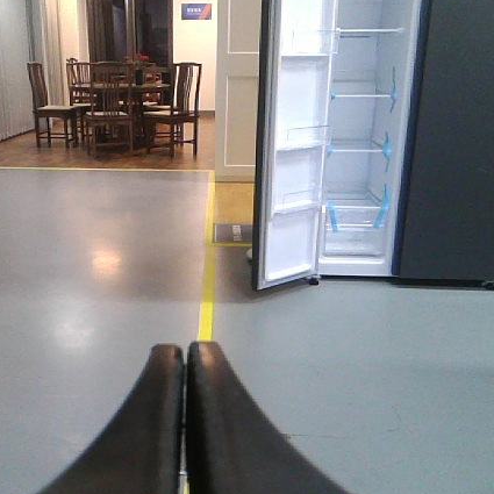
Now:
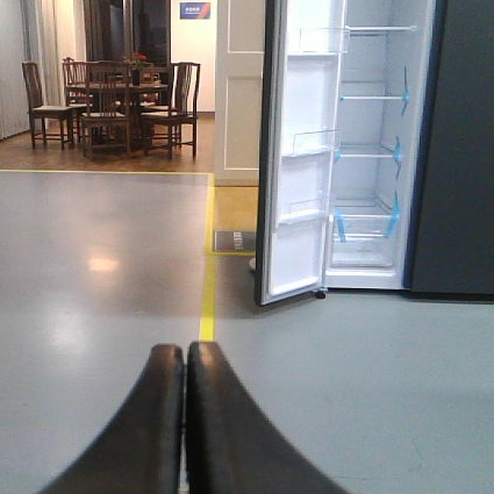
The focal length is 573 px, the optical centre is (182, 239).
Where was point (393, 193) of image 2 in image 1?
[383, 186]
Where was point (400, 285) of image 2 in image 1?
[389, 272]
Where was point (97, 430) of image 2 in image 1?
[105, 398]
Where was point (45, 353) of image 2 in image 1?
[56, 333]
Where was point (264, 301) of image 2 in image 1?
[260, 286]
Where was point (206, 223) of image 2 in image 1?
[206, 217]
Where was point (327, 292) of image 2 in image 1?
[320, 279]
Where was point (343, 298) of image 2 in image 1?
[335, 284]
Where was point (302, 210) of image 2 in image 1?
[296, 201]
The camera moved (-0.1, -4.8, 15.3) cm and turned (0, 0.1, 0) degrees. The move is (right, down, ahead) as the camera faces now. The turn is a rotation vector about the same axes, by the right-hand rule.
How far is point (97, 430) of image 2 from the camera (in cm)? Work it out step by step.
In image 1: (105, 398)
Lens distortion: small
With the camera's turn undone = (105, 398) rotated by (0, -0.1, 0) degrees = (104, 398)
Parallax in y = 398 − 430 = -32 px
Pixels from centre = 398 − 239 = 159 px
Depth = (focal length × move down − pixels from centre × move ahead) ÷ parallax = (573 × (-4.8) − 159 × 15.3) ÷ (-32) = (-2750.4 − 2432.7) ÷ (-32) = -5183.1 ÷ (-32) = 162.0 cm
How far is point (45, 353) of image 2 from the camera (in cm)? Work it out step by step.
In image 1: (56, 333)
Lens distortion: small
With the camera's turn undone = (56, 333) rotated by (0, -0.1, 0) degrees = (55, 333)
Parallax in y = 333 − 353 = -20 px
Pixels from centre = 333 − 239 = 94 px
Depth = (focal length × move down − pixels from centre × move ahead) ÷ parallax = (573 × (-4.8) − 94 × 15.3) ÷ (-20) = (-2750.4 − 1438.2) ÷ (-20) = -4188.6 ÷ (-20) = 209.4 cm
